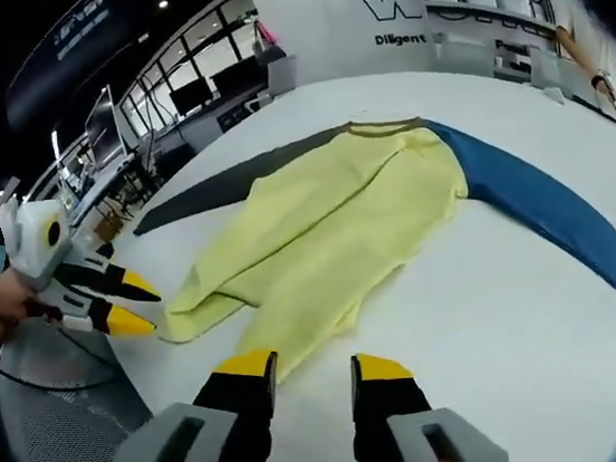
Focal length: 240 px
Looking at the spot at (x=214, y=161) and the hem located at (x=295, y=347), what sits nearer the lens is the hem located at (x=295, y=347).
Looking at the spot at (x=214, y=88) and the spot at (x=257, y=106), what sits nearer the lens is the spot at (x=257, y=106).
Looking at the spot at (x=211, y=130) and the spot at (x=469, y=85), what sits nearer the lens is the spot at (x=469, y=85).
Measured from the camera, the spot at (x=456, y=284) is 14 cm away.
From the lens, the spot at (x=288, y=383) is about 13 cm away.
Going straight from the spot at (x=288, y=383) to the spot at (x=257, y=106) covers 249 cm.
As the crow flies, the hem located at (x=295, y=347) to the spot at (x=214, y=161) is 50 cm.
